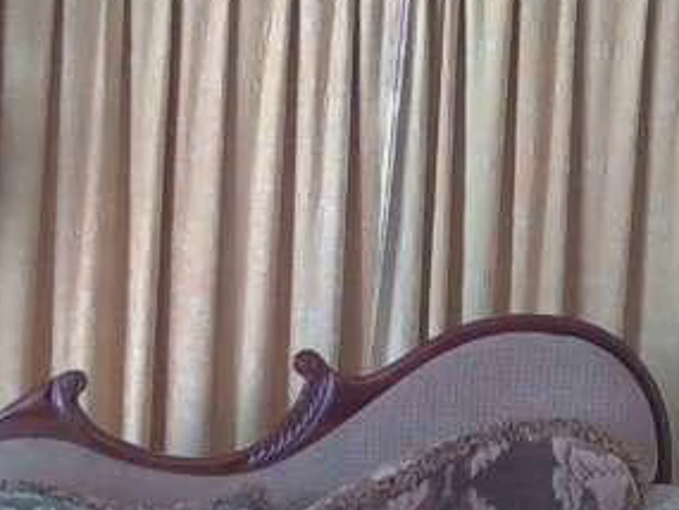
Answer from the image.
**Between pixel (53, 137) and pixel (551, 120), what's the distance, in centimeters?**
~144.8 centimeters

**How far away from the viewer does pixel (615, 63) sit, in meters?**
~2.719 meters

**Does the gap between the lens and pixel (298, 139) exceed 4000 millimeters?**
no

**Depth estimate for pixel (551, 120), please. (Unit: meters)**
~2.717 meters

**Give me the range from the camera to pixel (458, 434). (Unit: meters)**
~1.996 meters

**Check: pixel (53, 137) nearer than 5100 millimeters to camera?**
yes

